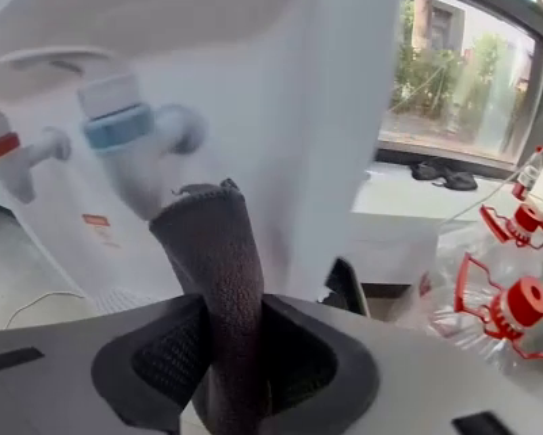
3D dist the spot at pixel (221, 23) to the spot at pixel (398, 256): 26.8 in.
the spot at pixel (398, 256) observed depth: 22.7 in.
the spot at pixel (67, 73) depth from viewpoint: 2.6 in.
depth at the spot at pixel (96, 175): 4.7 in.
the spot at pixel (110, 239) z distance from camera: 6.4 in.
camera depth of the spot at pixel (221, 23): 2.4 in.
the spot at pixel (225, 42) depth from viewpoint: 2.7 in.
